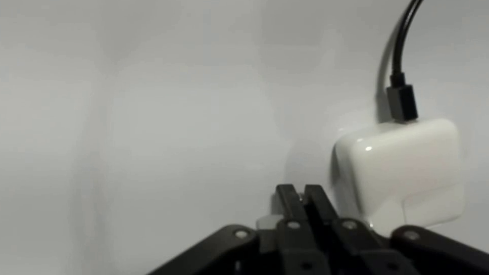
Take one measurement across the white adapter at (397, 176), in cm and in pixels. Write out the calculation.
Actual size ≈ 4.3 cm
Endpoints: (352, 186), (460, 163)
Apparent size = sqrt((460 - 352)^2 + (186 - 163)^2) = 110 px
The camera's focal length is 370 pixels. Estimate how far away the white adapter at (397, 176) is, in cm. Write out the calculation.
Distance from the camera = focal length * actual size / apparent size = 370 * 4.3 / 110 = 14.5 cm
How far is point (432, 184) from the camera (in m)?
0.147
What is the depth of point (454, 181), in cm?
14.8
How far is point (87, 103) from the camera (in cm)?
17.3
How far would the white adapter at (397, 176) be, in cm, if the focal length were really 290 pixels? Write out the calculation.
Distance from the camera = focal length * actual size / apparent size = 290 * 4.3 / 110 = 11.3 cm
